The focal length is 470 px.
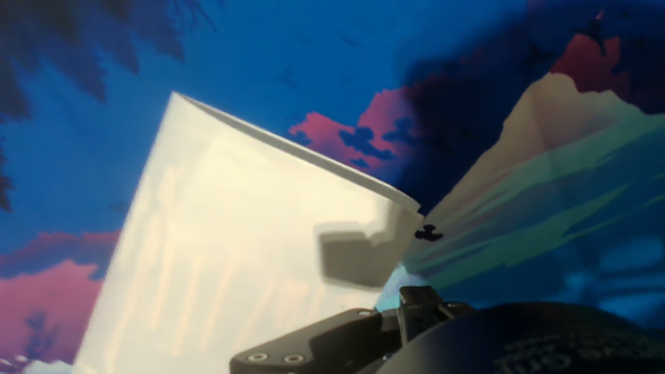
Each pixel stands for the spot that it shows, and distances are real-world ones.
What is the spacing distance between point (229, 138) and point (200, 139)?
20 mm

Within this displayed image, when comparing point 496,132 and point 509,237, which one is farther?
point 509,237

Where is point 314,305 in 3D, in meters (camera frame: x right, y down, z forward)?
(-0.014, 0.066, 0.265)

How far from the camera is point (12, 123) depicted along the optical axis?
0.829ft

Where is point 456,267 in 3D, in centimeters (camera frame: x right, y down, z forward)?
(7.1, 4.8, 28.6)

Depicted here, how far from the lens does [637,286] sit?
29.4cm

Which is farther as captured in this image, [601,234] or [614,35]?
[601,234]

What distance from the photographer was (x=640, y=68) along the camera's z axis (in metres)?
0.248

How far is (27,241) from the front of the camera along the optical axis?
0.900 ft

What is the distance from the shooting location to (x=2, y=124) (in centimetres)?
25.3

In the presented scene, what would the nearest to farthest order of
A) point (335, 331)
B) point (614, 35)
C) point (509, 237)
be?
point (335, 331), point (614, 35), point (509, 237)

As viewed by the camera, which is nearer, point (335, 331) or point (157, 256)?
point (335, 331)

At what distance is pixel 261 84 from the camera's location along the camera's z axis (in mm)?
248

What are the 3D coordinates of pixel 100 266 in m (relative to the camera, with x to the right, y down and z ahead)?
(-0.142, 0.046, 0.280)

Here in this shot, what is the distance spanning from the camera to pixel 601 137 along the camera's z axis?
260mm

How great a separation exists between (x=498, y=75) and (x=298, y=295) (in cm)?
16.1

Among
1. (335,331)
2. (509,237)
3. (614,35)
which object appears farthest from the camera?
(509,237)

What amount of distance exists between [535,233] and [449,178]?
0.064 m

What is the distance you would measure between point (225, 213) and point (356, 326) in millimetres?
139

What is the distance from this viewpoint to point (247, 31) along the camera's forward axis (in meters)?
0.240

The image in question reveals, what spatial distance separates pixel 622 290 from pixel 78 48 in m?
0.343

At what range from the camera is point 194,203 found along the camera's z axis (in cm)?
25.5

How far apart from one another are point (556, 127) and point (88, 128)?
0.832 ft
